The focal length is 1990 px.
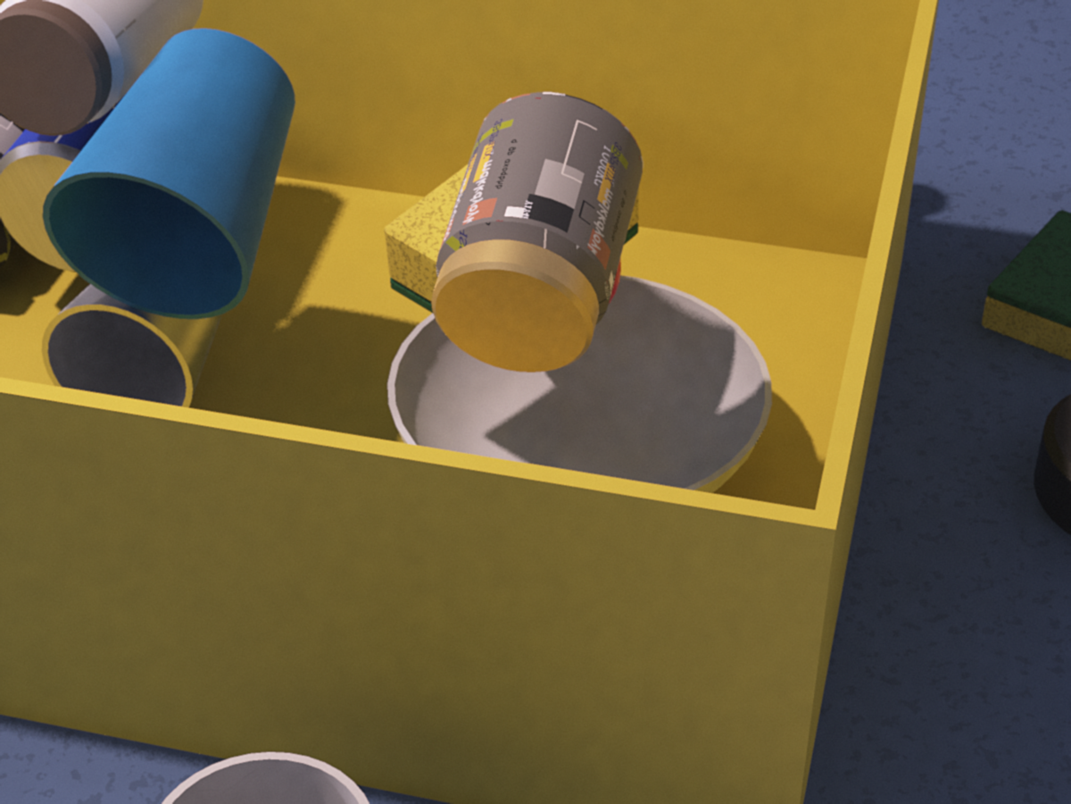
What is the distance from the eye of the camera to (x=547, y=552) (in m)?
0.660

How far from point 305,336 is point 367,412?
0.068m

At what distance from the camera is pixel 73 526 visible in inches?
27.92

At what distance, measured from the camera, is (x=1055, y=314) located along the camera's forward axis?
3.133 ft

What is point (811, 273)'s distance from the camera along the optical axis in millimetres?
1017

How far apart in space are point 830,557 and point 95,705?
30.6cm

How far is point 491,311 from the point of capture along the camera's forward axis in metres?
0.753

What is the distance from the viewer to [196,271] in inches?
34.71

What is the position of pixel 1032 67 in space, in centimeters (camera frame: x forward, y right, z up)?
(118.6, 29.6, 19.9)

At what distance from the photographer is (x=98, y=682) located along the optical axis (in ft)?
2.497

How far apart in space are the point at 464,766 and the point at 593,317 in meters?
0.174

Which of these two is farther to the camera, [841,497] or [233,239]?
[233,239]

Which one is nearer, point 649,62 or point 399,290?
point 399,290

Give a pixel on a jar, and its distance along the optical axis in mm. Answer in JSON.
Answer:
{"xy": [536, 232], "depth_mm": 740}

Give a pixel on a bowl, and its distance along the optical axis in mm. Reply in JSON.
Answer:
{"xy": [606, 406], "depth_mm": 927}

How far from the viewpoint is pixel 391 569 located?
68.3 cm

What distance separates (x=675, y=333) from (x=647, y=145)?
0.130 metres

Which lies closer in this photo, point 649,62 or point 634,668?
point 634,668

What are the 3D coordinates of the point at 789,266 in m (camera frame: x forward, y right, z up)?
(1.022, 0.130, 0.069)
